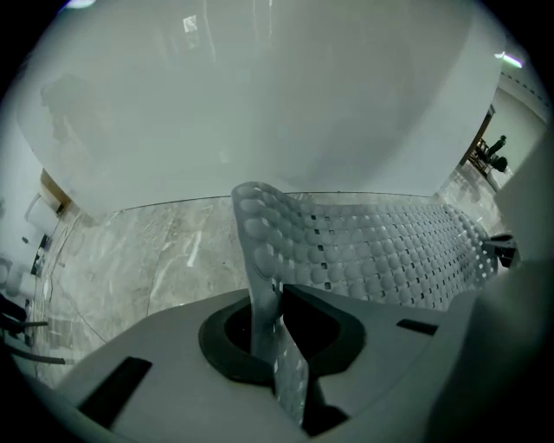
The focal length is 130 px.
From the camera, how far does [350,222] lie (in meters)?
0.22

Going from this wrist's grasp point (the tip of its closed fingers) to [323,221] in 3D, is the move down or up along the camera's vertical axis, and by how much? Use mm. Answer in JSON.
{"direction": "up", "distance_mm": 52}

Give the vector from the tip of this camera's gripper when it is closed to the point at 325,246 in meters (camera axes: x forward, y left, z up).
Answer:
(0.068, -0.059, 0.017)

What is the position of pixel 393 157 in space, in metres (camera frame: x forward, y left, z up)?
(0.184, -0.218, 0.121)

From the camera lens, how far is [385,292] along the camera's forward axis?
148 mm

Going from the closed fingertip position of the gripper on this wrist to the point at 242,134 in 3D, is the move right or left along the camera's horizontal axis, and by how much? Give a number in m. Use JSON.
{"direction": "left", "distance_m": 0.058}

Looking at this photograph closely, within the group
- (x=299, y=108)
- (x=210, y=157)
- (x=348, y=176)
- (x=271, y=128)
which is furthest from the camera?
(x=348, y=176)

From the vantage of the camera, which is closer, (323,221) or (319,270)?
(319,270)

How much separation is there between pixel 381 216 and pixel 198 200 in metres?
0.39

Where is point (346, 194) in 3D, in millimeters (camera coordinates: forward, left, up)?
(257, -146, 57)

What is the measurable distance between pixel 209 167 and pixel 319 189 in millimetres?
215

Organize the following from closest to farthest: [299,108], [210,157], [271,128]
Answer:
[299,108]
[271,128]
[210,157]

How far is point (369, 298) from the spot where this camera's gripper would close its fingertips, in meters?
0.14

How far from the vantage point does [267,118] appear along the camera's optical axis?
148 millimetres

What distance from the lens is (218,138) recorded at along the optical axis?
16.4 cm

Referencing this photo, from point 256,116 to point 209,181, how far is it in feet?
0.50

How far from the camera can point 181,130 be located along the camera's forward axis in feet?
0.47

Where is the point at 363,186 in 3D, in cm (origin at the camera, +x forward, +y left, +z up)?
(24.8, -18.6, 7.4)

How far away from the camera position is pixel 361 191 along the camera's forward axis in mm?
260

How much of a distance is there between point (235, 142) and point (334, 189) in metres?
0.21

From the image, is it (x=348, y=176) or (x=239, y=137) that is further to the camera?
(x=348, y=176)

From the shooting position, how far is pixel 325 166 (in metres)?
0.21

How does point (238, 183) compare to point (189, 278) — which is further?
point (238, 183)

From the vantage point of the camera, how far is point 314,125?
156 mm

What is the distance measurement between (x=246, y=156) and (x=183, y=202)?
200 millimetres

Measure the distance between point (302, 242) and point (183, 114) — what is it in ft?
0.80

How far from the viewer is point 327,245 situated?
0.18 metres
